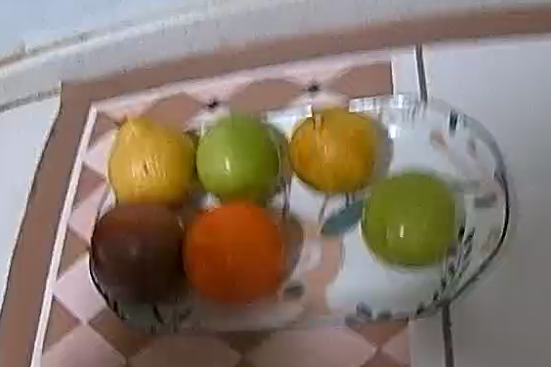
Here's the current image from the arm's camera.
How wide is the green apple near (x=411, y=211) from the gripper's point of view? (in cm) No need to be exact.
5 centimetres.
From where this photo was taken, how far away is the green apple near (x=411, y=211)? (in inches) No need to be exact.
13 inches.
